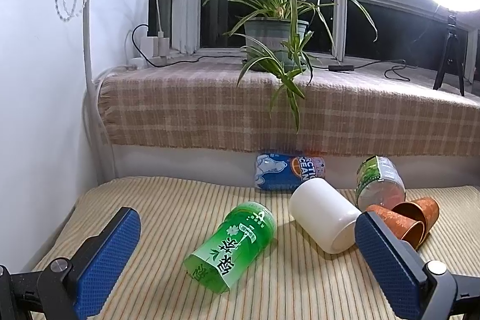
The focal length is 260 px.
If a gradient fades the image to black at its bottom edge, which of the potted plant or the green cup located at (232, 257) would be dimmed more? the green cup
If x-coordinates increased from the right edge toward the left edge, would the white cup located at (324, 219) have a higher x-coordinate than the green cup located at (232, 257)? no
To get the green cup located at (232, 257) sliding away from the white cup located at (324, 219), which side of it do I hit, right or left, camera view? right
